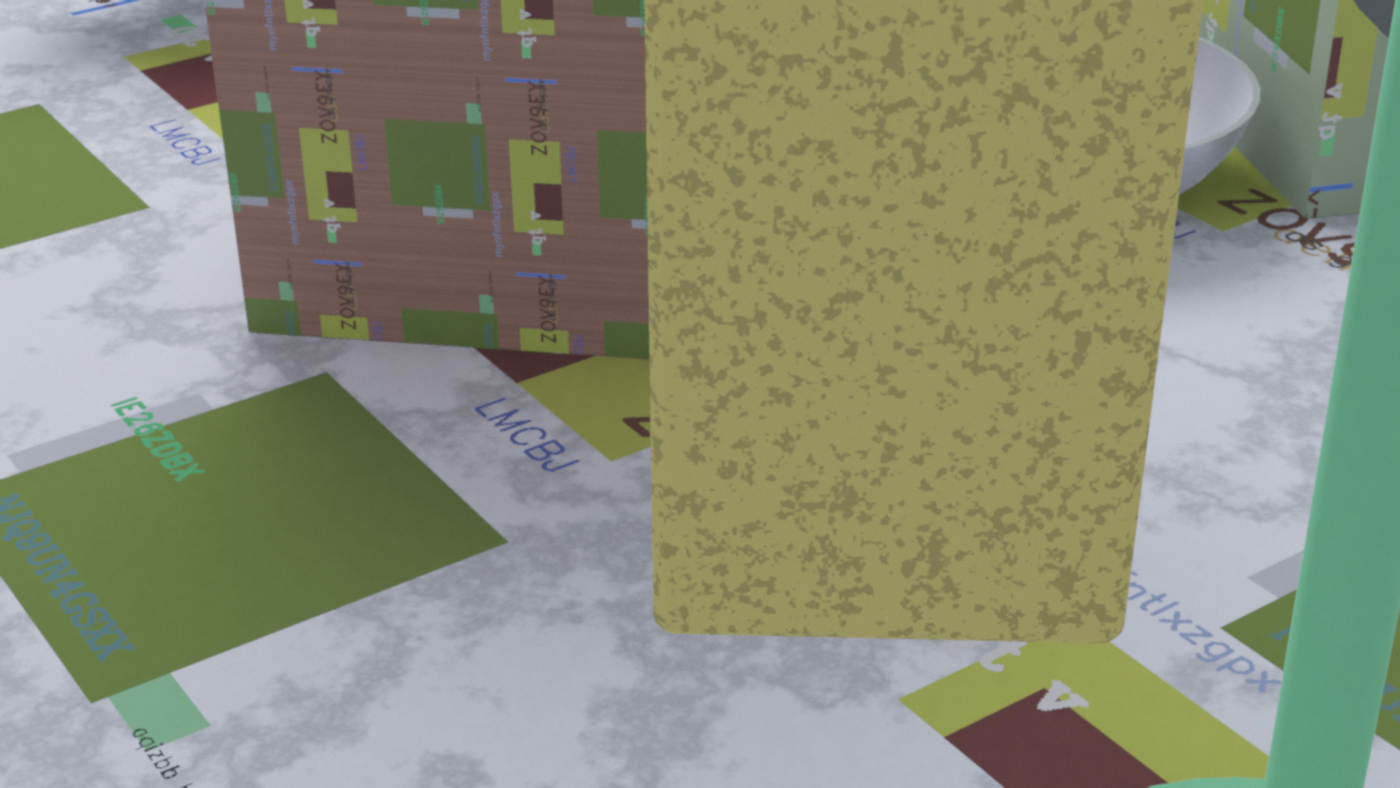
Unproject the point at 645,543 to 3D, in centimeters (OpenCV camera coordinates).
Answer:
(-1.8, 4.9, 71.1)

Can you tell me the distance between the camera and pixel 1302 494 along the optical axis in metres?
0.732

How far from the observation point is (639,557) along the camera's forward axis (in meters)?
0.705

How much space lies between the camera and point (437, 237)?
0.796 metres

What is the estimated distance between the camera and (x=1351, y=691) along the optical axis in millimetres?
481

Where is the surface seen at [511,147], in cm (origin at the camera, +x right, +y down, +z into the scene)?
(-6.7, -8.7, 77.3)

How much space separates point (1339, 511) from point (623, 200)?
1.209 feet

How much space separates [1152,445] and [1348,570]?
0.296 meters

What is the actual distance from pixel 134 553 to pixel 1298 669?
0.387 metres

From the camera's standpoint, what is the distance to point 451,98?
766 millimetres

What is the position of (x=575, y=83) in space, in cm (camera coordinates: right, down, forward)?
(-4.3, -10.7, 75.6)

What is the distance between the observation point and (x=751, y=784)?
61.2 centimetres

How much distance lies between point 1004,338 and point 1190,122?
0.669 m

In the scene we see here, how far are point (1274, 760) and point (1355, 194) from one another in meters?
0.455

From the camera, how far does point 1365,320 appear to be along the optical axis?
0.437 meters

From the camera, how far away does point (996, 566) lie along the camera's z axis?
1.045 feet

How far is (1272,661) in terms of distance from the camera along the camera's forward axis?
2.154ft

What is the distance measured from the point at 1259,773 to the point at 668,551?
346 mm

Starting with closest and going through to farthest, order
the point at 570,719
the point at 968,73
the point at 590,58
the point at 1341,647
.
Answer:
the point at 968,73
the point at 1341,647
the point at 570,719
the point at 590,58

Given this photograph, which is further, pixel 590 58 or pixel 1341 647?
pixel 590 58

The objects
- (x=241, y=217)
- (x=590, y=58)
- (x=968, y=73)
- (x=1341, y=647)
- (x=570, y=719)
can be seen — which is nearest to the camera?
(x=968, y=73)

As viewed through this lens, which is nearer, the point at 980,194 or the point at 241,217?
the point at 980,194
